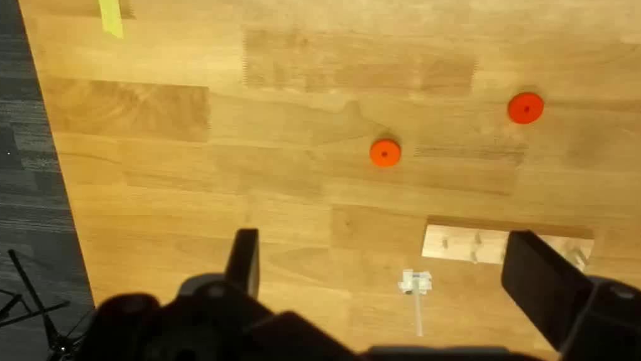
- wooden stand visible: yes
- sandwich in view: no
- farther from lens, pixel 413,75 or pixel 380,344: pixel 380,344
